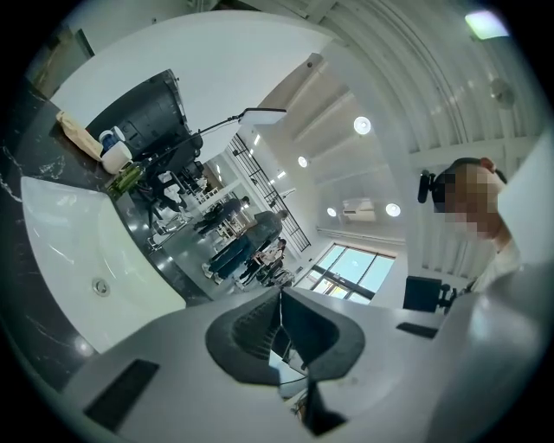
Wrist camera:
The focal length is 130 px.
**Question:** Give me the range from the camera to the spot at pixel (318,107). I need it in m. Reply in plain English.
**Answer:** The spot at pixel (318,107) is at a depth of 4.258 m.

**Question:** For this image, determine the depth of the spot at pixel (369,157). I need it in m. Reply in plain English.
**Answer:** The distance from the camera to the spot at pixel (369,157) is 4.044 m.

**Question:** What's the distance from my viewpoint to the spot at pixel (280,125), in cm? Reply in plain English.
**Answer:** From the viewpoint of this photo, the spot at pixel (280,125) is 622.5 cm away.

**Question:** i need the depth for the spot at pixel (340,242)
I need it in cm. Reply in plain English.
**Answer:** Measured from the camera, the spot at pixel (340,242) is 624.6 cm away.

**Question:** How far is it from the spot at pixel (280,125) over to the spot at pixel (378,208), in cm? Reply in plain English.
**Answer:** The spot at pixel (280,125) and the spot at pixel (378,208) sit about 649.4 cm from each other.

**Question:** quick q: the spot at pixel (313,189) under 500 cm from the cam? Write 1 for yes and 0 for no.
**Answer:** 0

